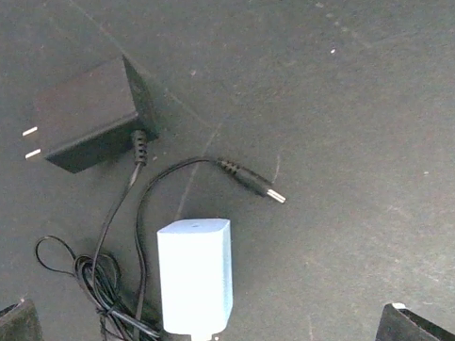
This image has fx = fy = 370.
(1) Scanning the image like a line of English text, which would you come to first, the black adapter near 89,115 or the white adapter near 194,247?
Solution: the black adapter
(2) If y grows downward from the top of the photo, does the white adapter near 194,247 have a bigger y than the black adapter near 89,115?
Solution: yes
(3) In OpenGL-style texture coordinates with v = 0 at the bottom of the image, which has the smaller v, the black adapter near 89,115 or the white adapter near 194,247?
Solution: the white adapter
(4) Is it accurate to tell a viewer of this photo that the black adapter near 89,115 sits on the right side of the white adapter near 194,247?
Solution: no
